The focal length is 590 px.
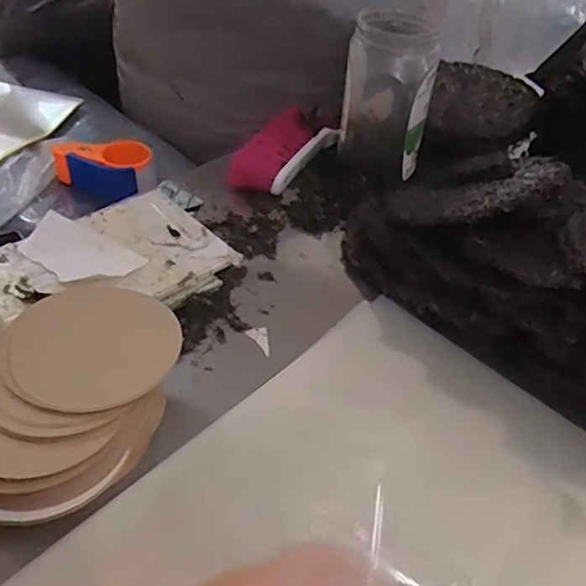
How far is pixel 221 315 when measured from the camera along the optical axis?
65.1cm

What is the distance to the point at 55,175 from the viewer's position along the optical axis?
95.2cm

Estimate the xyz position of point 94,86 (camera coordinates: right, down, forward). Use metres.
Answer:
(-0.476, -0.494, 1.412)

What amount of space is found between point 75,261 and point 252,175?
28.1 centimetres

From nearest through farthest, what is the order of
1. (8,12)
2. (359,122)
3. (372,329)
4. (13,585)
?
(13,585) → (372,329) → (359,122) → (8,12)

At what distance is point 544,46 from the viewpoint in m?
1.163

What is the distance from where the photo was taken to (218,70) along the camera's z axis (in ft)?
3.267

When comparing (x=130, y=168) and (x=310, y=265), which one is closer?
(x=310, y=265)

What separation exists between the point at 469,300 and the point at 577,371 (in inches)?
4.96

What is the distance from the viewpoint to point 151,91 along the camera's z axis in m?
1.125

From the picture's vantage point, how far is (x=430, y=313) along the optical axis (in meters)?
0.658

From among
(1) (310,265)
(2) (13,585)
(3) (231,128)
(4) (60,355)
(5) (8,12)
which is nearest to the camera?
(2) (13,585)

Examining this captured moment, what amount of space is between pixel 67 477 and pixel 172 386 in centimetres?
14.5

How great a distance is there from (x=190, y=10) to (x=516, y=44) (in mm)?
646

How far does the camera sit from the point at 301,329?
25.08 inches

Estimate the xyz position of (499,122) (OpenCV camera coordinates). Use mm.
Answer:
(313, -258, 891)

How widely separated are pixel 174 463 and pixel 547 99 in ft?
2.602

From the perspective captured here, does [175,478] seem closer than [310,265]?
Yes

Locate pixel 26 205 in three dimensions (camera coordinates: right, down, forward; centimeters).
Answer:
(-41.6, -13.7, 91.9)

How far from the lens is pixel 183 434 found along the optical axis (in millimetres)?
512

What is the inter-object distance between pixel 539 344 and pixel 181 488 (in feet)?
1.241

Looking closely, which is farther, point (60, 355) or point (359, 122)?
point (359, 122)

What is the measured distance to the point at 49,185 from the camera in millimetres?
945
